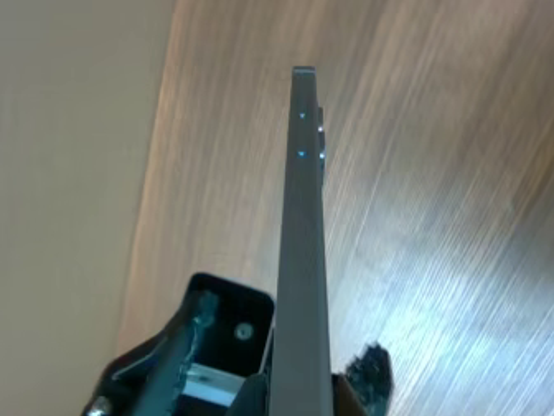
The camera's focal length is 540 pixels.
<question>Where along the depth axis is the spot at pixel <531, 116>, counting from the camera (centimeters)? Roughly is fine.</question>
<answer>The range from the camera to the spot at pixel <531, 116> is 34 cm.</answer>
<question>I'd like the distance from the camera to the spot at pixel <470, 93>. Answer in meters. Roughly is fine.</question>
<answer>From the viewpoint of this photo, the spot at pixel <470, 93> is 0.36 m away.</answer>
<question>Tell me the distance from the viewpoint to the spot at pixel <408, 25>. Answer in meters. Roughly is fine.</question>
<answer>In camera coordinates, the spot at pixel <408, 25> has a depth of 0.38 m.</answer>
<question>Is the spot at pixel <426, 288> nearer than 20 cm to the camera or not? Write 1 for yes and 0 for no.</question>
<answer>0</answer>
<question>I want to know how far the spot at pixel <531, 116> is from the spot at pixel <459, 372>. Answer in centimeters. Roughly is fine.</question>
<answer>Going straight from the spot at pixel <531, 116> to the spot at pixel <459, 372> covers 20 cm.</answer>
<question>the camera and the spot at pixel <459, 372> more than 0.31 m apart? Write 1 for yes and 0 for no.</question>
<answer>1</answer>
